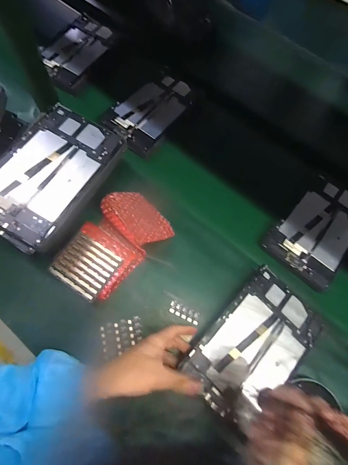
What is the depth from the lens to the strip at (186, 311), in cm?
47.4
